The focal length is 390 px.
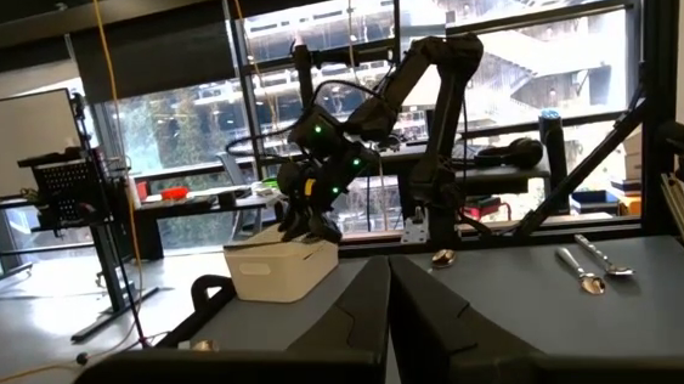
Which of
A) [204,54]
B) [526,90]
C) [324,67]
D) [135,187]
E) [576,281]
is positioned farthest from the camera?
[204,54]

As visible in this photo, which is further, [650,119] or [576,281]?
[650,119]

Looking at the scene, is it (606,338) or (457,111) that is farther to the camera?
(457,111)

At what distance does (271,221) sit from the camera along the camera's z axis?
107.47 inches

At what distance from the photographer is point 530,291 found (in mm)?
532

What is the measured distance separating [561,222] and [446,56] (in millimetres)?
384

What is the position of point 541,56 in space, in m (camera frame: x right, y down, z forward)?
(1.472, -1.000, 2.887)

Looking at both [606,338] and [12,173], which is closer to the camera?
[606,338]

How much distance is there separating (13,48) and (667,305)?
4.508 m

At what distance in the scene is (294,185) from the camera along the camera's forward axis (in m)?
0.626

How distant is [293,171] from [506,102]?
2.798m

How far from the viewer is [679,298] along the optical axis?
461 millimetres

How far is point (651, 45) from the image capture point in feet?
1.960

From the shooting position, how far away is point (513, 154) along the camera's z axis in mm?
1111

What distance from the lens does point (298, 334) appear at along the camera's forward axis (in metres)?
0.510

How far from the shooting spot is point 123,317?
2747 mm

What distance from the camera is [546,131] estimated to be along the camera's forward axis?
7.484ft

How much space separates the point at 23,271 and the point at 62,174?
2.169 m

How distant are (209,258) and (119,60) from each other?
184.7cm

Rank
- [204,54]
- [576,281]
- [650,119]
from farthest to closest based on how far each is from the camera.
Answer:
[204,54] → [650,119] → [576,281]

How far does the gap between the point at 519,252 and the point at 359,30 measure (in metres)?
2.656

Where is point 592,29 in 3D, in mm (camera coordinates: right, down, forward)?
(1793, -1162, 2790)

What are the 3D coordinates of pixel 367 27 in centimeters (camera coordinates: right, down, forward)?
(19.1, -122.9, 296.0)
